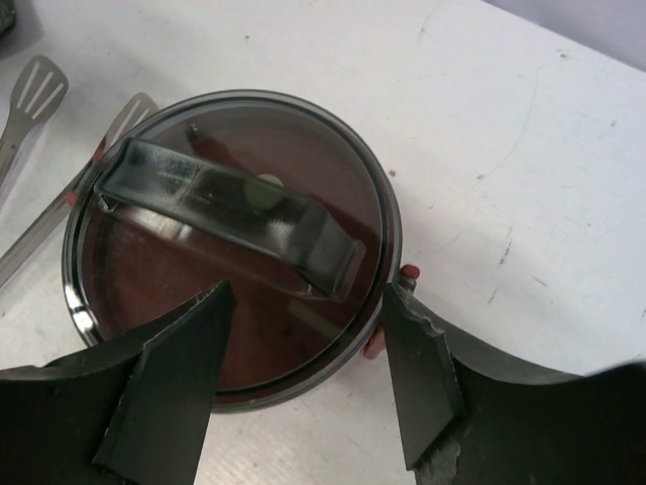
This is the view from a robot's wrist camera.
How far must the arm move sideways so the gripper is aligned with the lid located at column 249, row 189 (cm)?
left by 1.8 centimeters

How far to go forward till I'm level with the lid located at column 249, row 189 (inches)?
around 0.7 inches

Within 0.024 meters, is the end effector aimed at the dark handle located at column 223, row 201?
no

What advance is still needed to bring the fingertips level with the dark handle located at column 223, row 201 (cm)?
around 1.4 centimeters

